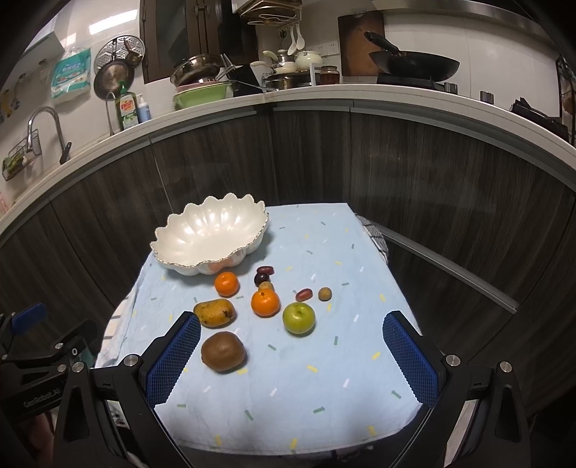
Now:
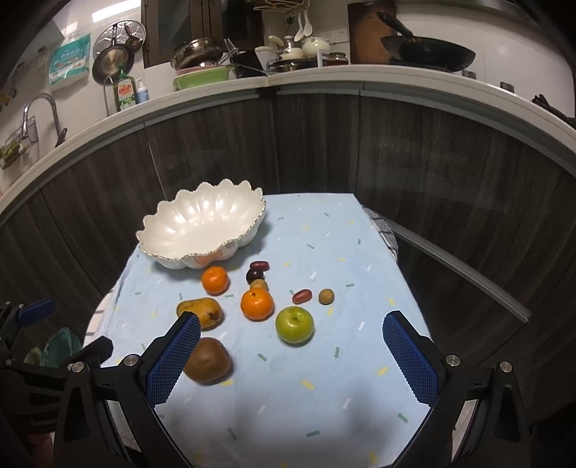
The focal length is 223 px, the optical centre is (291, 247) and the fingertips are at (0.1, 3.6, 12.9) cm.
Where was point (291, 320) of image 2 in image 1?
[296, 313]
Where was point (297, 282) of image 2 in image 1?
[299, 283]
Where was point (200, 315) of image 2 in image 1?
[214, 314]
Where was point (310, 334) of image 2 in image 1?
[312, 325]
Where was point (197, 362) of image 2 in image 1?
[217, 352]
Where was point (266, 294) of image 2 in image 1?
[273, 293]
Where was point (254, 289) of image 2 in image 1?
[262, 290]
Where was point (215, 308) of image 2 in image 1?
[229, 307]
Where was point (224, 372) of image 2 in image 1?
[240, 361]
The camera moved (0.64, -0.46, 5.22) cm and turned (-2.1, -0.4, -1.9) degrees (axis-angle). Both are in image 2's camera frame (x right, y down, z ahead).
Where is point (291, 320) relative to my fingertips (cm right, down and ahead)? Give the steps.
In image 1: (296, 313)
Lens distortion: small
Without the rotation = (296, 313) rotated by (2.1, 0.4, 1.9) degrees = (295, 304)
Shift in y = 304 - 320 = -16 px
Pixels from centre = 304 - 247 = 57 px
Depth = (focal length × move down - pixels from centre × move ahead) / shift = (223 × (-0.46) - 57 × 5.22) / (-16) = (-102.58 - 297.54) / (-16) = -400.12 / (-16) = 25.0 cm
Right of the camera ≈ 0.1 cm
Down from the camera ≈ 8.5 cm
From the fingertips = (right, down, depth) - fingertips = (0.1, 8.5, 25.0) - (0.1, 3.6, 12.9) = (0.0, 4.9, 12.1) cm
Between the fingers? no
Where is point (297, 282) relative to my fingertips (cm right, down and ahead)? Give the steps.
In image 1: (299, 283)
Lens distortion: small
Without the rotation = (299, 283) rotated by (2.1, 0.4, 1.9) degrees = (299, 275)
Shift in y = 275 - 282 = -7 px, too small to triangulate
Estimated depth ≈ 35.2 cm
Right of the camera = (x - centre x) × depth / focal length = (297 - 291) × 35.2 / 223 = 0.9 cm
Down from the camera = (y - centre y) × depth / focal length = (282 - 247) × 35.2 / 223 = 5.5 cm
From the fingertips = (right, down, depth) - fingertips = (0.9, 5.5, 35.2) - (0.1, 3.6, 12.9) = (0.8, 1.9, 22.3) cm
Between the fingers? no
